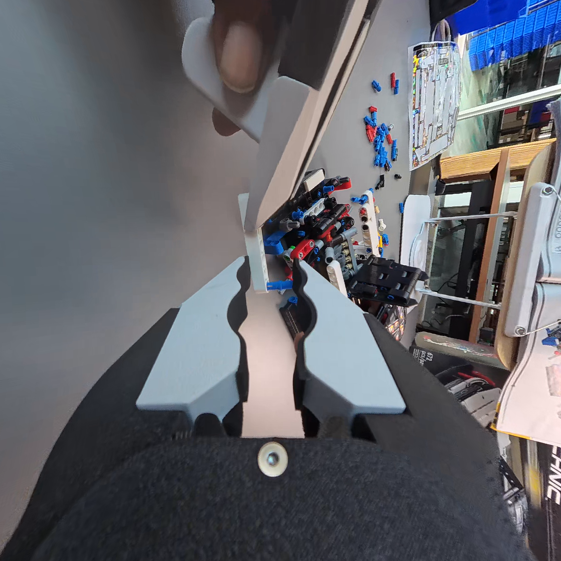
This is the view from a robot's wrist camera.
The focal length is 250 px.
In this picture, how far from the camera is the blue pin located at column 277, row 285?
around 14.1 centimeters
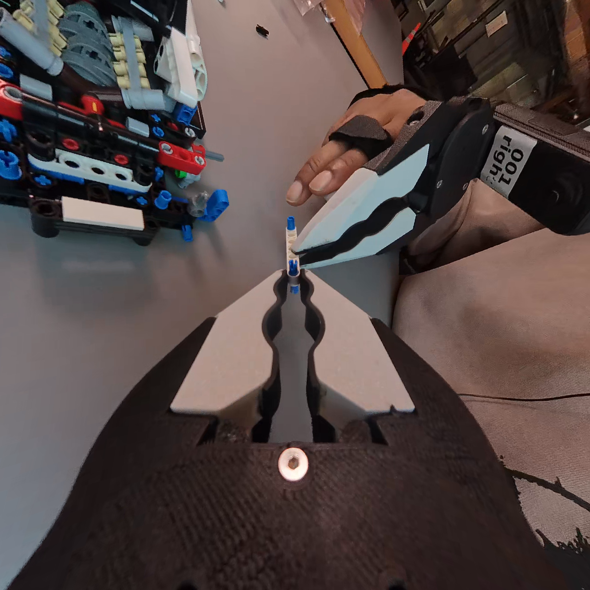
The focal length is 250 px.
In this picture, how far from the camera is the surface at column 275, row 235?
around 19.6 centimeters
